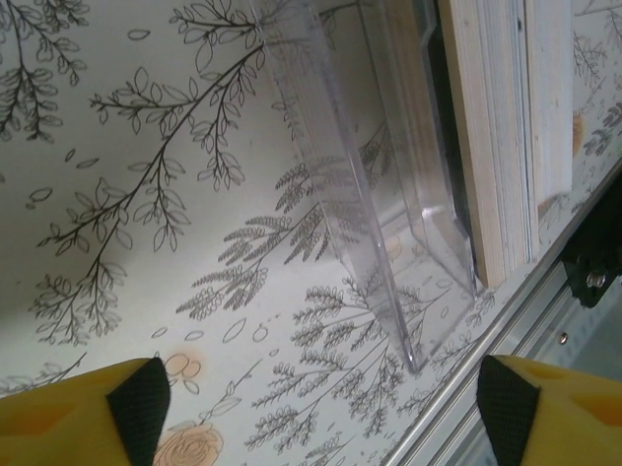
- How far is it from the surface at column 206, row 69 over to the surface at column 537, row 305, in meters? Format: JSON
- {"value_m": 0.259}
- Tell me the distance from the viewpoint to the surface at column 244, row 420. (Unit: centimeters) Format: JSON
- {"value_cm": 15.8}
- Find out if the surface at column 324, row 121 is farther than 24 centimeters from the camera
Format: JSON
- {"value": false}
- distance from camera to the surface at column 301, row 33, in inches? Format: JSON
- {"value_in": 5.0}
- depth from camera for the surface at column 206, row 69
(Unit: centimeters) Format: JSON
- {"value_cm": 11.5}
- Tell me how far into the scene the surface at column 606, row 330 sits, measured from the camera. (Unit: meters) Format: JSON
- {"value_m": 0.342}
